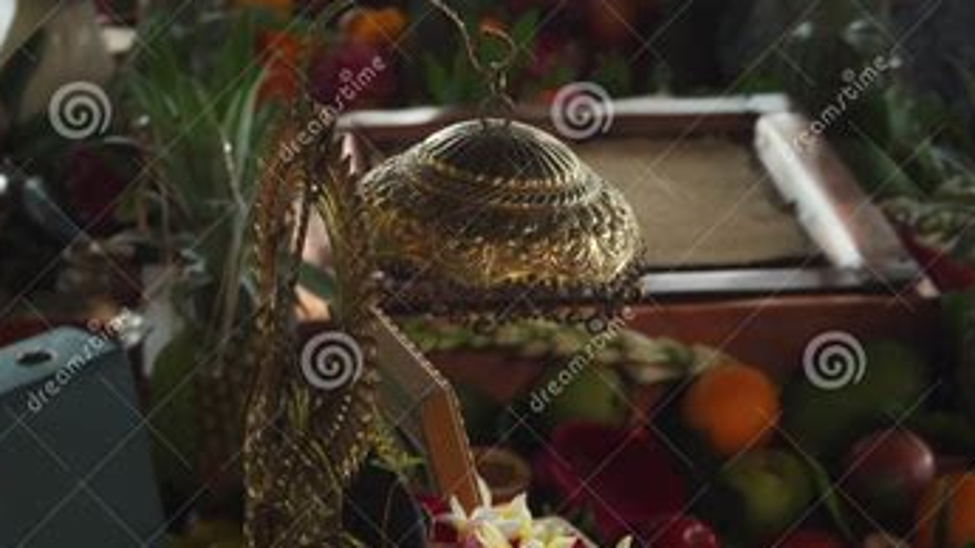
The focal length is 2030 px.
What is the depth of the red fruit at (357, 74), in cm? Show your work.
Edges: (308, 74), (395, 74)
Physical span ≈ 10.7 cm
Apparent span = 395 − 308 = 87 px
Distance = focal length × physical span ÷ apparent span = 2030 × 10.7 ÷ 87 = 249.7 cm
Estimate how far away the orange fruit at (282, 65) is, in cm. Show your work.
Edges: (286, 30), (280, 100)
Physical span ≈ 7.9 cm
Apparent span = √((286 − 280)² + (100 − 30)²) = 70 px
Distance = focal length × physical span ÷ apparent span = 2030 × 7.9 ÷ 70 = 229.1 cm
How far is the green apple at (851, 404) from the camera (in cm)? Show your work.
Edges: (784, 392), (927, 392)
Physical span ≈ 13.3 cm
Apparent span = 927 − 784 = 143 px
Distance = focal length × physical span ÷ apparent span = 2030 × 13.3 ÷ 143 = 188.8 cm
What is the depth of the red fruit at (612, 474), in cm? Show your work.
Edges: (542, 480), (684, 480)
Physical span ≈ 12.5 cm
Apparent span = 684 − 542 = 142 px
Distance = focal length × physical span ÷ apparent span = 2030 × 12.5 ÷ 142 = 178.7 cm
